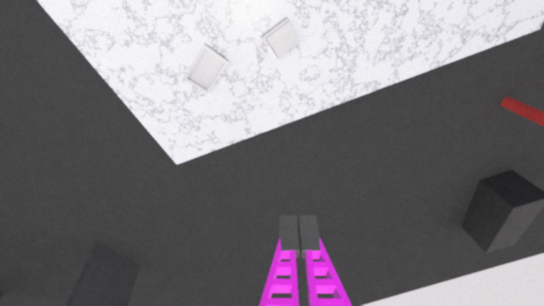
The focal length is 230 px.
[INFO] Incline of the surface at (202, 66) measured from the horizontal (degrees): 0
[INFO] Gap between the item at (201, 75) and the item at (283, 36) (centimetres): 6.9
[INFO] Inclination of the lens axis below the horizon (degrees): 51
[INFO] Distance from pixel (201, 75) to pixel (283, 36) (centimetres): 16.3
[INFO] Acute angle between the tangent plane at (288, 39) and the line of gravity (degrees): 90
